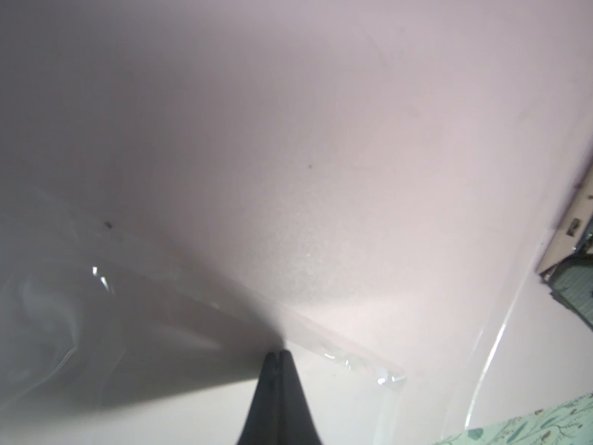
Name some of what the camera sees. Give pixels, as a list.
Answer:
- glossy clear film (105, 308)

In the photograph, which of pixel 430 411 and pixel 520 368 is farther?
pixel 520 368

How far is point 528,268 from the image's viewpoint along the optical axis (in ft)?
0.430

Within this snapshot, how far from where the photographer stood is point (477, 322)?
0.437ft

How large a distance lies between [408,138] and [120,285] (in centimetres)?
9.3

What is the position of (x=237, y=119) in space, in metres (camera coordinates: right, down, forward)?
(-0.015, -0.024, 0.061)

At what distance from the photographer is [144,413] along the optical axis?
3.17 inches

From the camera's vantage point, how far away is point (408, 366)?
12.5 cm

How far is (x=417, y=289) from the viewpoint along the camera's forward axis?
0.349ft

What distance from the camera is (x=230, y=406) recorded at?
0.094 m

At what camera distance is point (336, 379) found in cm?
11.0

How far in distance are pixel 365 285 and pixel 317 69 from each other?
69 millimetres

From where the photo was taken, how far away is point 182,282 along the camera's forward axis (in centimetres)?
7.0

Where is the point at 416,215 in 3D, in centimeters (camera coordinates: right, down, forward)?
(4.2, -0.2, 9.2)

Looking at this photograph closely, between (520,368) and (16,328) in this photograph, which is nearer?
(16,328)

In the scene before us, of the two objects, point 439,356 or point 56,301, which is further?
point 439,356
